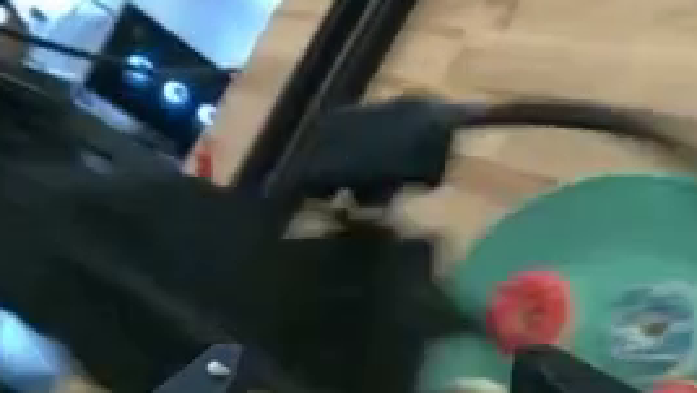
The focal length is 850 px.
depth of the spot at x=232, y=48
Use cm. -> 268.6 cm
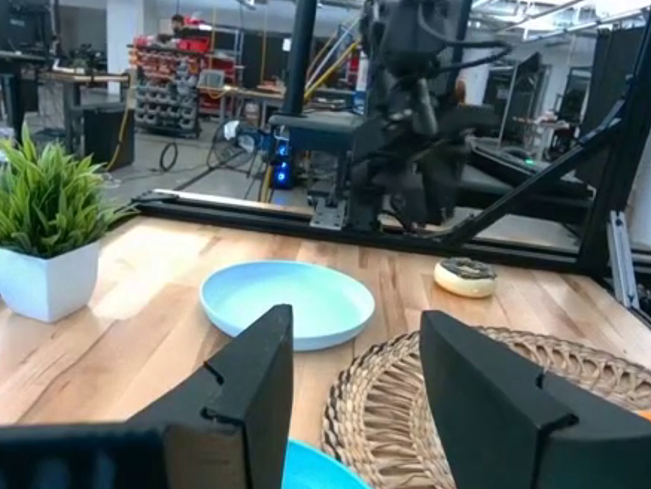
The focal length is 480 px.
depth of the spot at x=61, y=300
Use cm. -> 44.9 cm
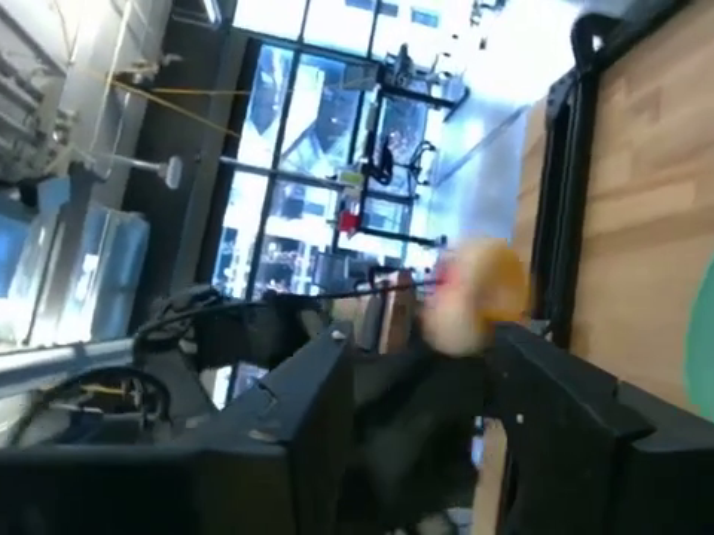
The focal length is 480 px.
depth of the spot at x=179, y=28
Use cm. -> 445.0 cm
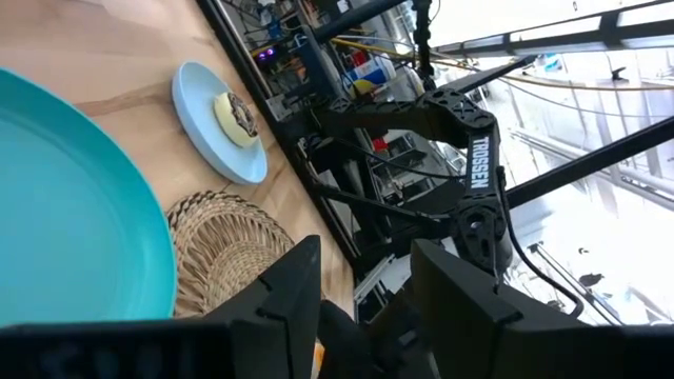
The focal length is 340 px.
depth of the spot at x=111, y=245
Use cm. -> 22.7 cm
